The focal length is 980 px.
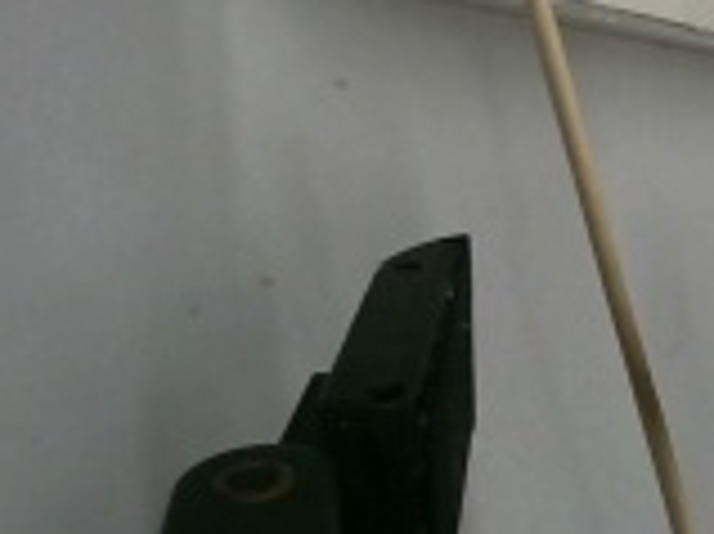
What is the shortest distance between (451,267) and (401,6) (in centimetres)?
7.0

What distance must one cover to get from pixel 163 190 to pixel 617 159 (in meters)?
0.08

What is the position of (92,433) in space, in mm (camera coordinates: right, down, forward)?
(-28, 18, 117)

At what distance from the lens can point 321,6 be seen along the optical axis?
14.0cm

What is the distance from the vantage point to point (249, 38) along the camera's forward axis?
134 mm

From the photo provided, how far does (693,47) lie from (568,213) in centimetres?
4.0

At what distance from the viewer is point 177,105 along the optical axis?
0.13m

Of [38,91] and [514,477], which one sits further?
[514,477]

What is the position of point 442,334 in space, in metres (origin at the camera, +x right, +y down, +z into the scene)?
(0.007, 0.005, 0.079)

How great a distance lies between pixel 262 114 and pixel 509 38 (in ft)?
0.15

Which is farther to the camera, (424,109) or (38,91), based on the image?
(424,109)

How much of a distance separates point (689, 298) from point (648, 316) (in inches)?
0.45

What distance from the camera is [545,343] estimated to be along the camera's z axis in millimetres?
150

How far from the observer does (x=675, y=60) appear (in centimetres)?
17.6

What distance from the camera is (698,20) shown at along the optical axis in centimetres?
17.6

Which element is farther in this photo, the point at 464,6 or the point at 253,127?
the point at 464,6

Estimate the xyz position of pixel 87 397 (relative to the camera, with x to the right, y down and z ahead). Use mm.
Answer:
(-29, 14, 117)

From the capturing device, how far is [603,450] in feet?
0.50

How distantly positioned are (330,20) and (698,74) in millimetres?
79

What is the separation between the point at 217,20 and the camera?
0.13 meters

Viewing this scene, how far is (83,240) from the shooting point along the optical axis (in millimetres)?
119
